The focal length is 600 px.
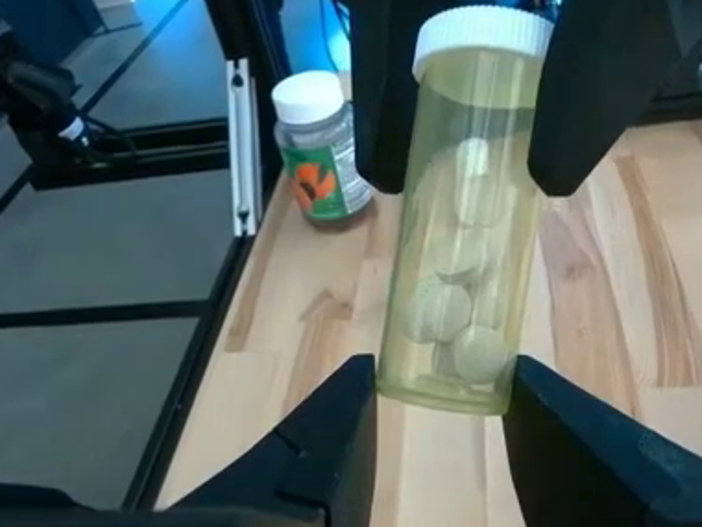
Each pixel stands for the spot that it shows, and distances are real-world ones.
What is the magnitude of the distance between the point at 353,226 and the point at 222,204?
5.286 feet

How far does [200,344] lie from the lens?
17.03 inches

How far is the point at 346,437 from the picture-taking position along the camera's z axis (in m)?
0.07

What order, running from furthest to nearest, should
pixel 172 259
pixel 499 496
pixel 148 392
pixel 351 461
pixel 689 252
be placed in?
pixel 172 259
pixel 148 392
pixel 689 252
pixel 499 496
pixel 351 461

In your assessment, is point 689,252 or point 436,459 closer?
point 436,459

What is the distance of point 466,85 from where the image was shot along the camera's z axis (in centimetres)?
9.2

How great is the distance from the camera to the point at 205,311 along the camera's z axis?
0.46 meters

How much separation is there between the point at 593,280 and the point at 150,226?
1.84 meters

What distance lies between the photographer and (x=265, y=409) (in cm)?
37.6

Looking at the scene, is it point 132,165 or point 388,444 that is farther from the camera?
point 132,165

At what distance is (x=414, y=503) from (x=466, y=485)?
29mm

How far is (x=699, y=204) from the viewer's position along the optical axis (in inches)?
16.75

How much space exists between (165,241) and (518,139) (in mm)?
1957

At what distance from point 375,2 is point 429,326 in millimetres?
62

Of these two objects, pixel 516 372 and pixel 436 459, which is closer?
pixel 516 372

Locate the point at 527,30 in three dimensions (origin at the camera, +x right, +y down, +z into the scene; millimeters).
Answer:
(27, -36, 92)

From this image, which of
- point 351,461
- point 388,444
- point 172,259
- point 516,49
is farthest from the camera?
point 172,259

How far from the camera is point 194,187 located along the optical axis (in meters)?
2.16

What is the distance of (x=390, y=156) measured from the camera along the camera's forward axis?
110 mm

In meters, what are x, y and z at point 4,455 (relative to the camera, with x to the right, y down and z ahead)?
(-0.802, 0.448, 1.435)

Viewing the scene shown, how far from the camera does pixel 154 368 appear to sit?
1.53m

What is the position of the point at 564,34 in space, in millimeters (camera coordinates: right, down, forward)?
(31, -33, 86)

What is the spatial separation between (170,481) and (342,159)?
0.25 meters
